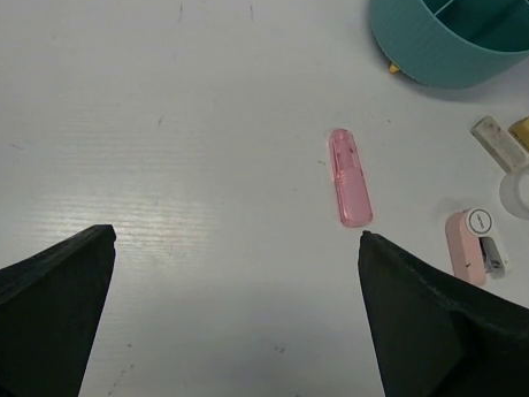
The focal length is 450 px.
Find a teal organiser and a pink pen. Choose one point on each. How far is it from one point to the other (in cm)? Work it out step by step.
Teal organiser: pixel (454, 18), depth ≈ 37.1 cm
Pink pen: pixel (355, 208), depth ≈ 38.0 cm
Offset across the image ≈ 17.7 cm
Depth offset = 38.0 − 37.1 = 0.9 cm
Straight-line distance = √(offset across the image² + depth offset²) = √(17.7² + 0.9²) = 17.7 cm
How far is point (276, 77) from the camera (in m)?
0.403
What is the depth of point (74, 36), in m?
0.382
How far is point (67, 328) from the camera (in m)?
0.114
